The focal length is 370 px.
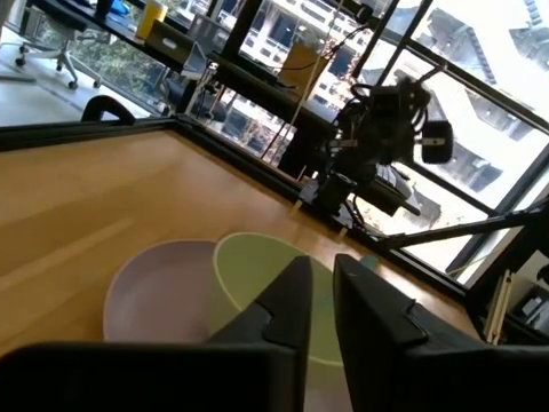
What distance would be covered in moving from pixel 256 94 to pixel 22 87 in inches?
89.51

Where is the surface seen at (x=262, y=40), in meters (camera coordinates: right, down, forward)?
(-0.097, -1.341, 3.019)

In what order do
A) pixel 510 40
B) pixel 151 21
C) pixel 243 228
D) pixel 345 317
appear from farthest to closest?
pixel 510 40 → pixel 151 21 → pixel 243 228 → pixel 345 317

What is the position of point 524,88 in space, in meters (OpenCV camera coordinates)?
(2.002, -0.939, 2.884)

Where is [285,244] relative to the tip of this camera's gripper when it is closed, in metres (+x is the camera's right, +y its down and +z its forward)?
(-0.003, 0.018, 0.260)

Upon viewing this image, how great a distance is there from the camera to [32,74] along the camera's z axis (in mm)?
2781

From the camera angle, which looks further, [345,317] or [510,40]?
[510,40]

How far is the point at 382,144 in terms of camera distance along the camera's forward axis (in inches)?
22.04

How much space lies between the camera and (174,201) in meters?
0.53

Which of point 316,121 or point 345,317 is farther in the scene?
point 316,121

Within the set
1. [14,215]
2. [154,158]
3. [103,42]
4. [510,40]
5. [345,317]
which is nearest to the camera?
[345,317]

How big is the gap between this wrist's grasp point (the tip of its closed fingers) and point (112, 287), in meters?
0.23

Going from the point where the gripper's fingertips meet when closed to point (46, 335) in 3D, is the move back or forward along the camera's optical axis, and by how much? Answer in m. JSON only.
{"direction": "forward", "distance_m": 0.152}

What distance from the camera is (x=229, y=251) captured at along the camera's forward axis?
32.4cm

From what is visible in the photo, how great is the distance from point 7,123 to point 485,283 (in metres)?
2.43

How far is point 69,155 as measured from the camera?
48.8 centimetres

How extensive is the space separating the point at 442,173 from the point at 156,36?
2528 millimetres

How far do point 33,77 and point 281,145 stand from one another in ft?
8.29

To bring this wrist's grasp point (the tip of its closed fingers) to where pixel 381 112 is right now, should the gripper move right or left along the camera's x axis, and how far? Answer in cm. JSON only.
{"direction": "right", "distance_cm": 15.3}

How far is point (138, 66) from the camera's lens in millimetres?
3149

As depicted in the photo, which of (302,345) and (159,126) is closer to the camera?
(302,345)

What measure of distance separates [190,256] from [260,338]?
1.113 ft

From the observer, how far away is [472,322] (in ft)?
2.41

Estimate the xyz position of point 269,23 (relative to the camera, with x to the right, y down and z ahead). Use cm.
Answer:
(-4.0, -146.1, 297.5)

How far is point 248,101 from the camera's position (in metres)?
1.13

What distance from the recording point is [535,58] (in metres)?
2.81

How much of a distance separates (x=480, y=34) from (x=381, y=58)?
0.77 m
